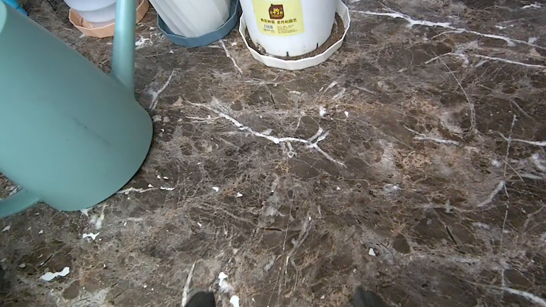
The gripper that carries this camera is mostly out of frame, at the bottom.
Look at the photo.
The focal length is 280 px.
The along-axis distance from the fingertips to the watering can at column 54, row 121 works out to 16.2 cm.
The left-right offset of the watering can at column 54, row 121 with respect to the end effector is 20.3 cm to the left.
